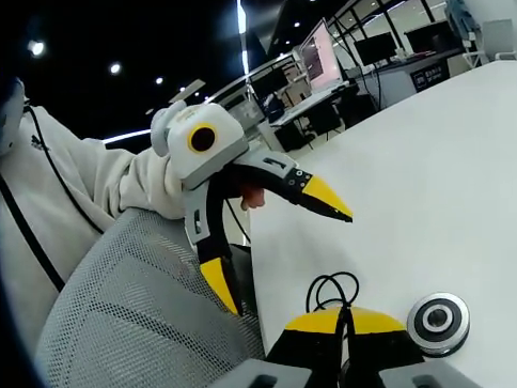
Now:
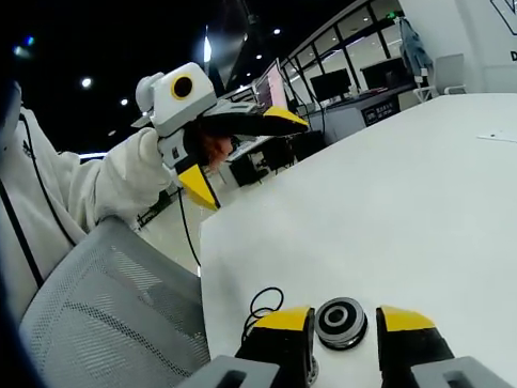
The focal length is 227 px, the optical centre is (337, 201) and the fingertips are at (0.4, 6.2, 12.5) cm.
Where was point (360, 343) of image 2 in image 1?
[459, 349]
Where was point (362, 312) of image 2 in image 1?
[468, 313]
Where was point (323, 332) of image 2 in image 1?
[419, 338]
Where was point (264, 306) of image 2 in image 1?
[335, 296]
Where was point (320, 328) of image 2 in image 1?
[416, 333]
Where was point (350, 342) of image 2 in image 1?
[449, 349]
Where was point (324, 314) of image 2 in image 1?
[421, 315]
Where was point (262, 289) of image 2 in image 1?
[328, 273]
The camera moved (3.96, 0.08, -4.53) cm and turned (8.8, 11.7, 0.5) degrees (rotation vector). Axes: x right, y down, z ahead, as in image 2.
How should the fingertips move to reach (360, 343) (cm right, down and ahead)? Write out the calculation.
Same point in image 1: (459, 349)
Lens distortion: too large to triangulate
Depth ≈ 15.1 cm
Right of the camera ≈ 1.8 cm
Down from the camera ≈ 11.0 cm
From the fingertips = (right, down, depth) - fingertips = (1.8, 11.0, 15.1) - (0.4, 6.2, 12.5) = (1.4, 4.8, 2.6) cm
Is that point where the fingertips would close? no
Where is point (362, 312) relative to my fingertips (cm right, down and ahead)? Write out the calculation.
Same point in image 1: (468, 313)
Lens distortion: too large to triangulate
Depth ≈ 15.9 cm
Right of the camera ≈ 1.9 cm
Down from the camera ≈ 8.5 cm
From the fingertips = (right, down, depth) - fingertips = (1.9, 8.5, 15.9) - (0.4, 6.2, 12.5) = (1.5, 2.3, 3.4) cm
Is that point where the fingertips would close? no
